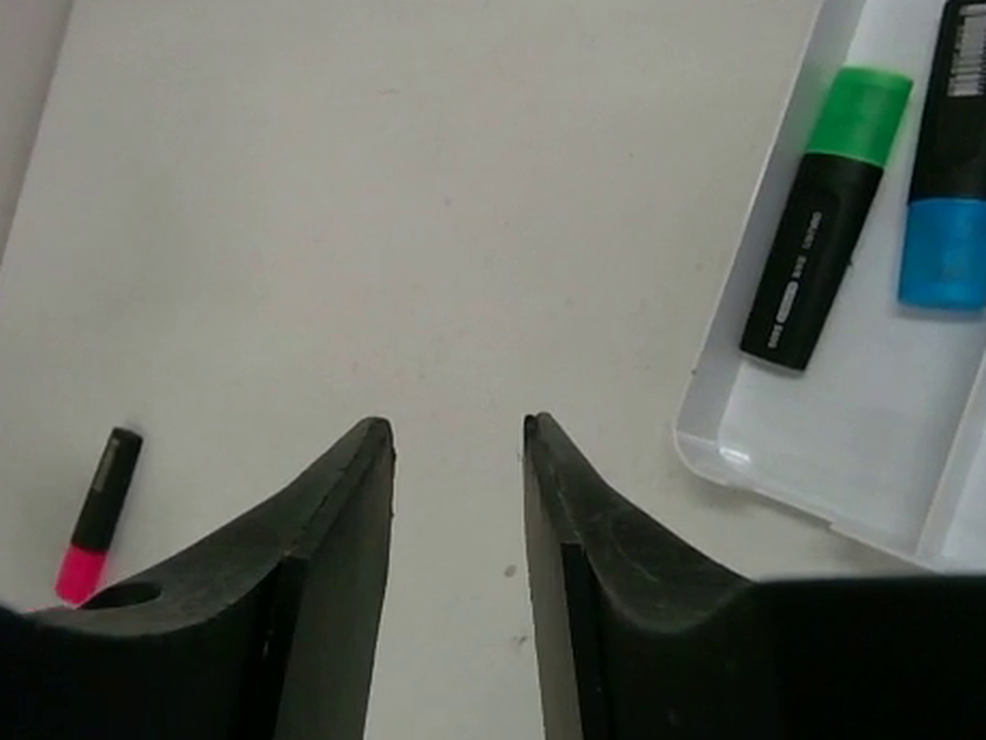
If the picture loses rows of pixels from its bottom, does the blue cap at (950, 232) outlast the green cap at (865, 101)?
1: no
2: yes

1: no

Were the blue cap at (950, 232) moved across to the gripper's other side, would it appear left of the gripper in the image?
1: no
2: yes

2: yes

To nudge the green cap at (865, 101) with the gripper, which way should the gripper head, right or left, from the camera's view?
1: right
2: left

1: right

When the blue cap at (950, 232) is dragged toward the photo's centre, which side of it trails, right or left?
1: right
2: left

1: right

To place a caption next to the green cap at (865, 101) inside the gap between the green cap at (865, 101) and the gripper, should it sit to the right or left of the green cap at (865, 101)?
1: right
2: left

2: left

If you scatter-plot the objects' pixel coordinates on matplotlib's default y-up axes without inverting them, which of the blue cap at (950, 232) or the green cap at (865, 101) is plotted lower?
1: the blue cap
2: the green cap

2: the green cap

